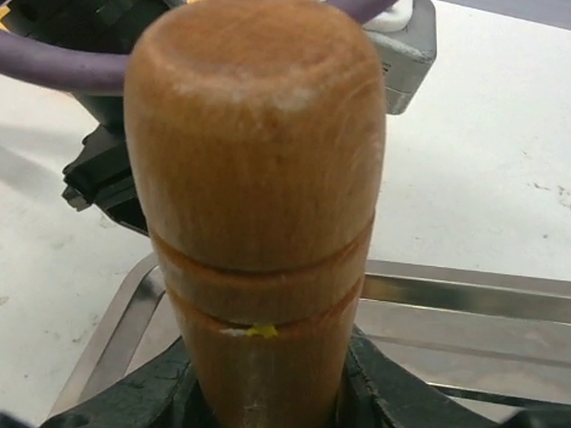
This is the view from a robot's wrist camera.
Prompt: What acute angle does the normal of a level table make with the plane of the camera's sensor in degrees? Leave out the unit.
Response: 43

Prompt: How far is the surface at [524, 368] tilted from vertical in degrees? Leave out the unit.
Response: 90

